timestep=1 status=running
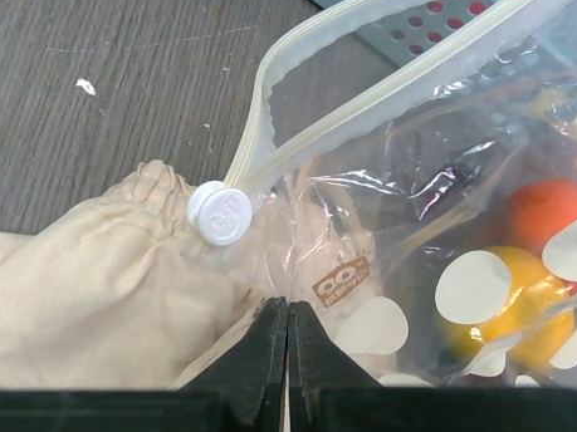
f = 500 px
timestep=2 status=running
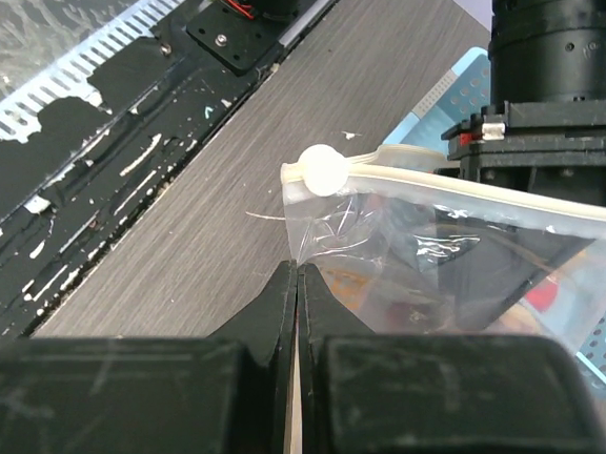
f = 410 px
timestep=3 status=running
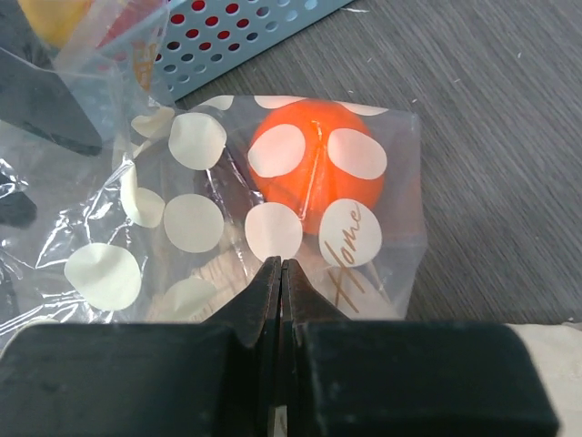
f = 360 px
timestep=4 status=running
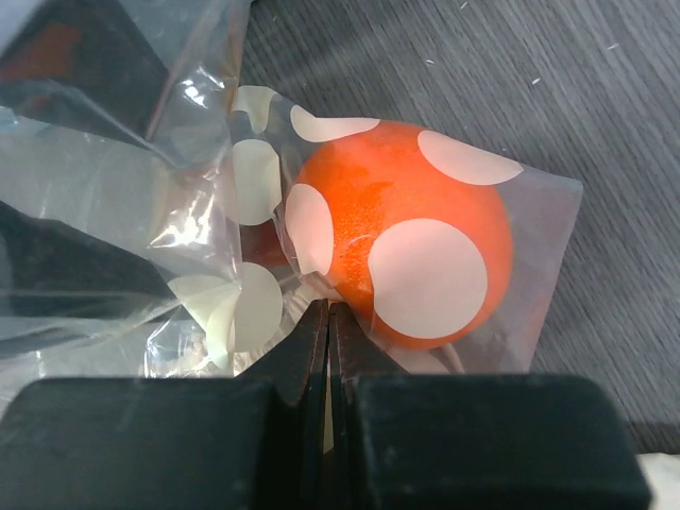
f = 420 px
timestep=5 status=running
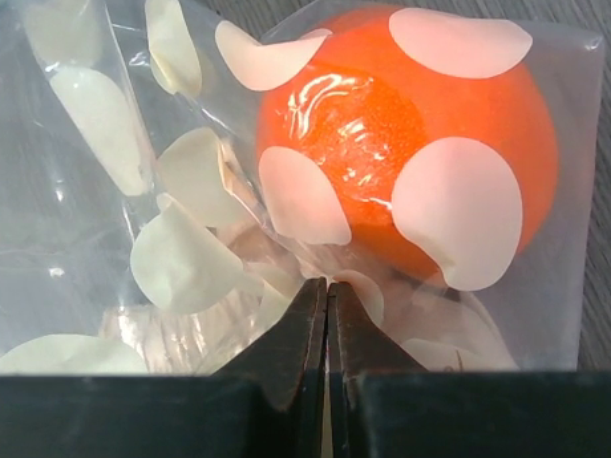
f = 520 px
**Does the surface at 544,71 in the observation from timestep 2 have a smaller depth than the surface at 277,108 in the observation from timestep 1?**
Yes.

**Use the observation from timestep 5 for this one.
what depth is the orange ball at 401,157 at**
10.0 cm.

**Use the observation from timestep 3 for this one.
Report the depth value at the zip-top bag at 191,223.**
15.1 cm.

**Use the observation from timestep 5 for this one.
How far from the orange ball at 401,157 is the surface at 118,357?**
15.2 cm.

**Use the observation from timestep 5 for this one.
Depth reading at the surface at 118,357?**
20.5 cm.

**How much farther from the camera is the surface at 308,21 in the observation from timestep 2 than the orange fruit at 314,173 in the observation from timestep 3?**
29.9 cm.

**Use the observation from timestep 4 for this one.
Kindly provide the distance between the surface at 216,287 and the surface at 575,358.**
14.0 cm.

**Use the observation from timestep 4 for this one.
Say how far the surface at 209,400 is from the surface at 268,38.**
20.1 cm.

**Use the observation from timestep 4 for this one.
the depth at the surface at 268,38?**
19.6 cm.

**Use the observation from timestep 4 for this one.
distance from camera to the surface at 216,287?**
15.0 cm.

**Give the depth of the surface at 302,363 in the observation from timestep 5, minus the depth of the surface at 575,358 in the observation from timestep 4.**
-7.5 cm.

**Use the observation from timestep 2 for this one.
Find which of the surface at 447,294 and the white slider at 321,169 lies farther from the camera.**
The surface at 447,294.

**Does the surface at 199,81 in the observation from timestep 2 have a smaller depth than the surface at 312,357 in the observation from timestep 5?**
No.

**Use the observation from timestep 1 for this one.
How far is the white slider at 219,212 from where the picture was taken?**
13.2 cm.

